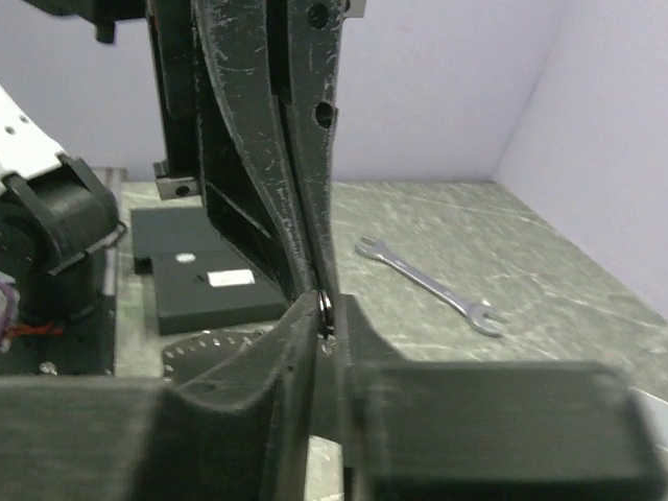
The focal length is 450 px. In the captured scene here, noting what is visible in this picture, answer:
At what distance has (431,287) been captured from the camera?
0.585 meters

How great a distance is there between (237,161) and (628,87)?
0.723 metres

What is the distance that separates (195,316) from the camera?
1.480 ft

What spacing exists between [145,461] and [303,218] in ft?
0.434

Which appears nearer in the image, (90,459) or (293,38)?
(90,459)

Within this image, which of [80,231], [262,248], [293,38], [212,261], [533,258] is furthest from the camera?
[533,258]

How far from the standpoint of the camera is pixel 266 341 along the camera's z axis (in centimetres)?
10.1

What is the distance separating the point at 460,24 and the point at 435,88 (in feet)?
0.343

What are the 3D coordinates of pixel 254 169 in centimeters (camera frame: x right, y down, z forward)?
(-2.8, -2.8, 15.7)

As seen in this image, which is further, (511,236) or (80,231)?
(511,236)

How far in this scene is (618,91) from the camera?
26.98 inches

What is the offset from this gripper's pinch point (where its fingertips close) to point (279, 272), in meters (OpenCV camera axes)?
(-0.020, -0.009, 0.027)

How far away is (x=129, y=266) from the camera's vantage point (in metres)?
0.521

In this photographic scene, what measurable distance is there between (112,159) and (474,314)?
0.551 m

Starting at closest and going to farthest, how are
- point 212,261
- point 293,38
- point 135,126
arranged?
point 293,38, point 212,261, point 135,126

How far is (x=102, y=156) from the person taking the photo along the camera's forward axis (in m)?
0.658

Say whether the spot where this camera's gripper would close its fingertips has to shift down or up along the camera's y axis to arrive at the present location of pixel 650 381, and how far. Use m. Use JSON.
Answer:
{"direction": "down", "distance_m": 0.137}

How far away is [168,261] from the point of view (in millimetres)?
502

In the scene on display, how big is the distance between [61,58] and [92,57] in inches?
1.40

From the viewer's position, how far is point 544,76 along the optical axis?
818mm

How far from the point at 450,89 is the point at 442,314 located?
43.4cm

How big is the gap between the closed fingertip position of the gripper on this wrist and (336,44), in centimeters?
9.1

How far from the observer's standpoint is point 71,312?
421 millimetres

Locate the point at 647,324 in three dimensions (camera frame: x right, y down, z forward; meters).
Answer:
(0.434, 0.102, 0.610)

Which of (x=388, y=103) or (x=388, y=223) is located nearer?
(x=388, y=223)

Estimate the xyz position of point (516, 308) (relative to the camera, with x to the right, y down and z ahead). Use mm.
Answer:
(238, 76, 585)

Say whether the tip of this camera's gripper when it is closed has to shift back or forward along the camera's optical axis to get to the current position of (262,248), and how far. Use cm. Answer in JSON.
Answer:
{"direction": "forward", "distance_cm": 3.6}
